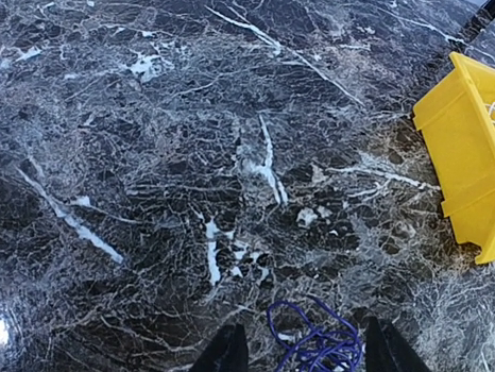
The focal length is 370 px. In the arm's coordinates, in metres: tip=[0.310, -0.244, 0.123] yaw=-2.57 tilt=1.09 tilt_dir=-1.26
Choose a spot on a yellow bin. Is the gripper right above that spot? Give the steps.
Yellow bin: at (483, 192)
Spot straight below the gripper: (217, 350)
Error right in the image ~ 0.186 m
Error up in the image ~ 0.111 m
Image right, in the arm's axes = (cos(yaw), sin(yaw)) = (cos(-2.57), sin(-2.57)) = (-0.841, -0.541)
Image up, in the arm's axes = (-sin(yaw), cos(yaw)) = (0.541, -0.841)
Move = error right * image right + error up * image up = 0.186 * (-0.841, -0.541) + 0.111 * (0.541, -0.841) = (-0.096, -0.194) m
Goal = tip + move = (0.310, -0.244) + (-0.096, -0.194) = (0.214, -0.438) m
Length of the move = sqrt((-0.096)**2 + (-0.194)**2) = 0.216 m
Lined up (within 0.02 m)? 0.216 >= 0.02, so no
